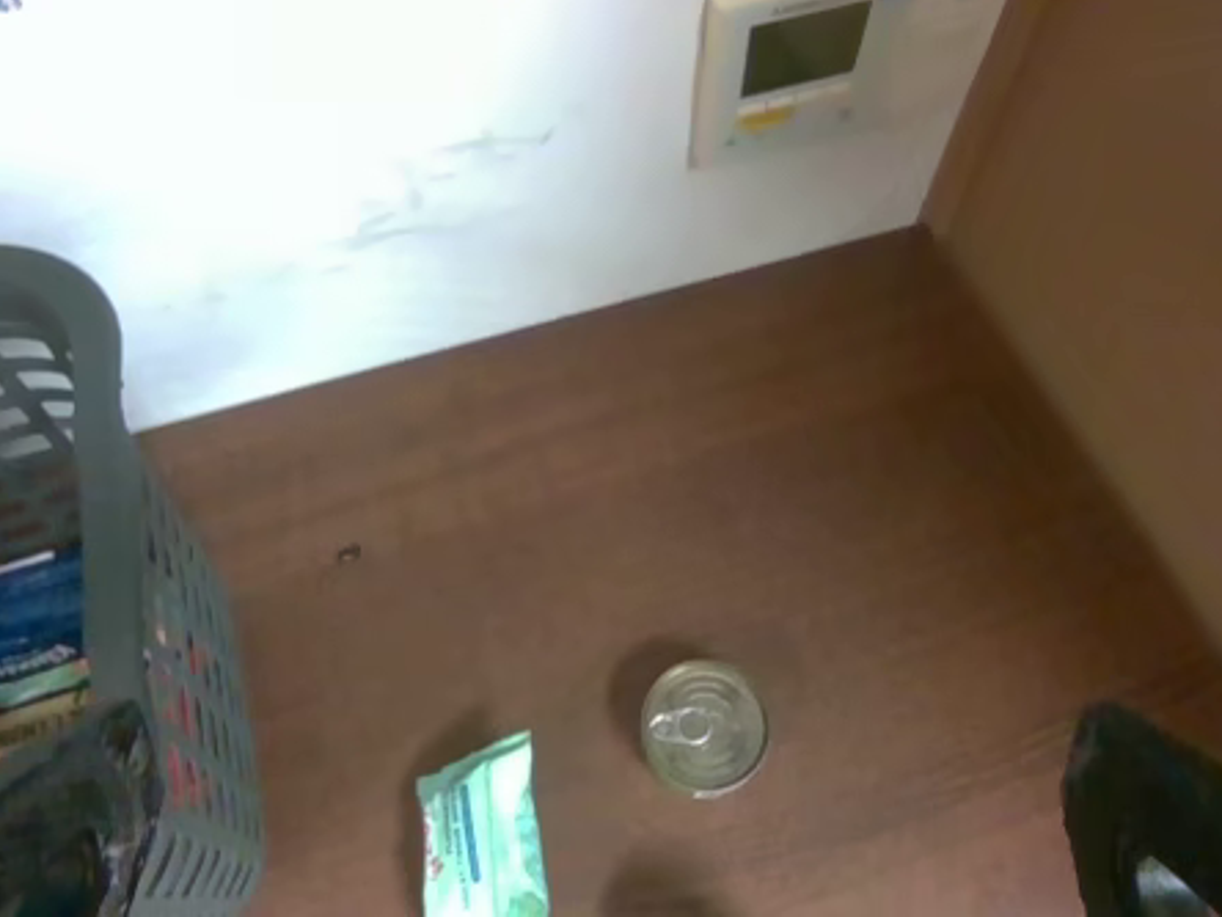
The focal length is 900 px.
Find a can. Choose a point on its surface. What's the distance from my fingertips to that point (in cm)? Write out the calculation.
Where the fingertips would meet: at (614, 746), depth ≈ 9.5 cm
Can: at (708, 733), depth ≈ 52.1 cm
Forward = object depth - fingertip depth = 52.1 - 9.5 = 42.6 cm
Right of the fingertips ≈ 5.4 cm
Down from the fingertips ≈ 14.9 cm
Total distance = √(forward² + right² + down²) = √(42.6² + 5.4² + 14.9²) = 45.5 cm
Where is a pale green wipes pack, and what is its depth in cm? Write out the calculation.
Position in the image: (480, 824)
Edges: (425, 832), (535, 824)
Apparent size = √((535 - 425)² + (832 - 824)²) = 110 px
True size ≈ 6.0 cm
Distance from the camera = focal length · true size / apparent size = 900 · 6.0 / 110 = 49.1 cm
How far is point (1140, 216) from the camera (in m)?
0.552
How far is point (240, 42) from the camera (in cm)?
43.5
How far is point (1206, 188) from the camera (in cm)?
50.3
